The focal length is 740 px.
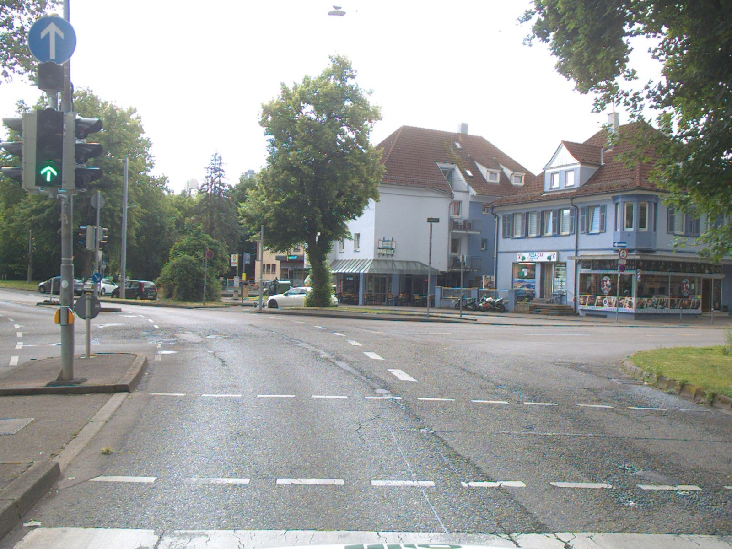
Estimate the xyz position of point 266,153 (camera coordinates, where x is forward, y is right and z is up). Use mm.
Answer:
(34839, -4689, 5425)

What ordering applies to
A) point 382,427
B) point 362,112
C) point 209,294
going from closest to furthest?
point 382,427 < point 362,112 < point 209,294

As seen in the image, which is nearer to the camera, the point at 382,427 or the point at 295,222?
the point at 382,427

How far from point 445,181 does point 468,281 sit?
7871 mm

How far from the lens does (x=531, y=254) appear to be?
50.6 meters

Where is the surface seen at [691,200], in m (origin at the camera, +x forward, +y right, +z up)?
(14.53, 6.39, 1.39)

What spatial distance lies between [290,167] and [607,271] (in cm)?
2088

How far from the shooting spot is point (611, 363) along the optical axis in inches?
629

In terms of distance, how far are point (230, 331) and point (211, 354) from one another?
20.5 feet

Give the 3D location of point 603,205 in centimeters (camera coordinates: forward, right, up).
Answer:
(4512, 1448, 403)

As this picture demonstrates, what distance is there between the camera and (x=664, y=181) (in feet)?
47.3

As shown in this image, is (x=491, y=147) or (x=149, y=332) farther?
(x=491, y=147)

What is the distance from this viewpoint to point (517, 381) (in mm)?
11845

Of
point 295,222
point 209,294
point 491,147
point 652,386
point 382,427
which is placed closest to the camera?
point 382,427

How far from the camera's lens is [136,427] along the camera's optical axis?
7.31 metres

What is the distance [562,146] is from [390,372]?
39870 mm

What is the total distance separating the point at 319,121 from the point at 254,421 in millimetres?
29502

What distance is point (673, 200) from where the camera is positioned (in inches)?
586

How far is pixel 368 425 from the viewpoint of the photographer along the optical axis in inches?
308

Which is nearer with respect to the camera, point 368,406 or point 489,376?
point 368,406

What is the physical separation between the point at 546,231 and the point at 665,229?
8.33 m

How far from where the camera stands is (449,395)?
999 cm

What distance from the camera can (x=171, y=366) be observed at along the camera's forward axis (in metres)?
12.6
